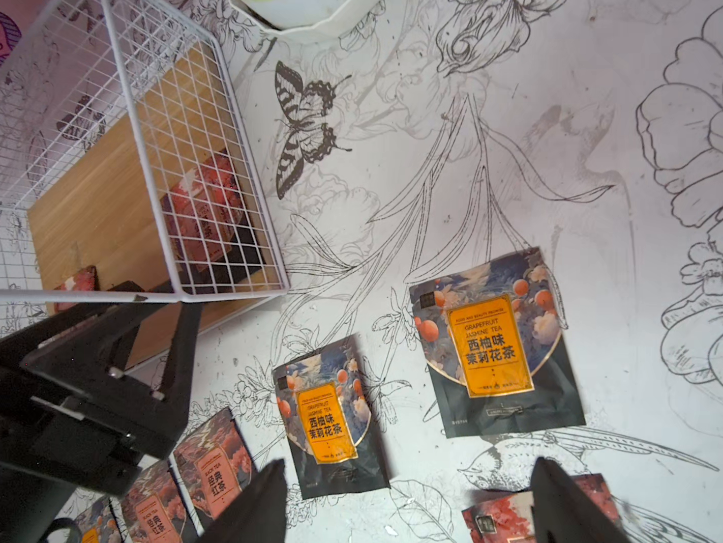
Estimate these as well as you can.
**Would you say the yellow label at [483, 323] is left or right of the gripper?
[A] right [B] left**
[A]

**Measured only along the gripper's pointing direction, how far away from the fingertips is the yellow label at [483, 323]?
[A] 0.06 m [B] 0.17 m [C] 0.04 m [D] 0.11 m**
[D]

